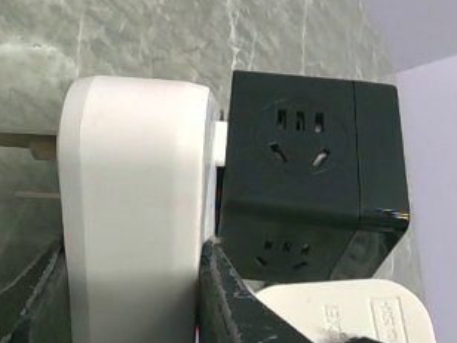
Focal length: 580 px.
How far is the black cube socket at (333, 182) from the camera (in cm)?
18.5
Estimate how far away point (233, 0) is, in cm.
36.5
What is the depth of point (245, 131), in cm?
19.3
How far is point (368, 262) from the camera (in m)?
0.20
